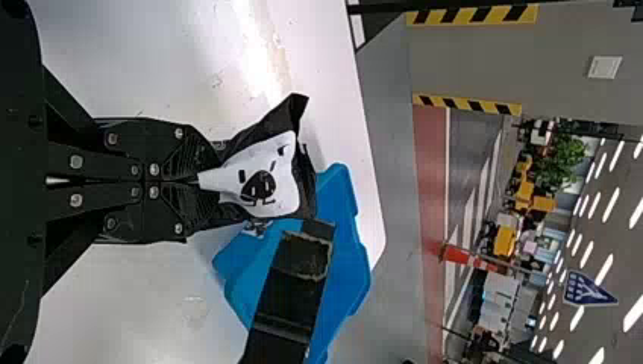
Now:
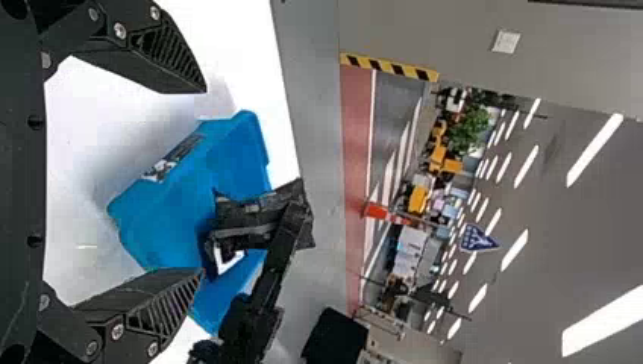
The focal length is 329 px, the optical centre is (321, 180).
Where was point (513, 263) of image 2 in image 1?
[637, 324]
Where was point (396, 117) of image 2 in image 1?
[474, 154]
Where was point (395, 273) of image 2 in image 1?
[481, 326]
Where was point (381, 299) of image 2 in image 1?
[466, 355]
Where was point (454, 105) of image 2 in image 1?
[539, 137]
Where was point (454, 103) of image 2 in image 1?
[539, 136]
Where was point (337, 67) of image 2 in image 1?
[410, 107]
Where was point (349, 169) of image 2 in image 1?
[425, 209]
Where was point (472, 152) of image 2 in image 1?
[566, 187]
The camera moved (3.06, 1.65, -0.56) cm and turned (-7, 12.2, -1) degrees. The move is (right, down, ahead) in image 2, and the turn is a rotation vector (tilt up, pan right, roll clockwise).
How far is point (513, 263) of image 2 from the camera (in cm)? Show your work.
Match in image 1: (637, 324)
Lens distortion: small
Without the rotation = (637, 324) rotated by (7, -12.2, 1) degrees = (513, 265)
Parallax in y = 265 - 263 = 2 px, too small to triangulate
Depth by eye ≈ 537.1 cm
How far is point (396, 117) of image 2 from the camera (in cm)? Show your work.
Match in image 1: (474, 154)
Lens distortion: small
Without the rotation = (474, 154) rotated by (7, -12.2, 1) degrees = (398, 118)
Parallax in x = 398 - 396 = 2 px, too small to triangulate
Depth by eye ≈ 524.5 cm
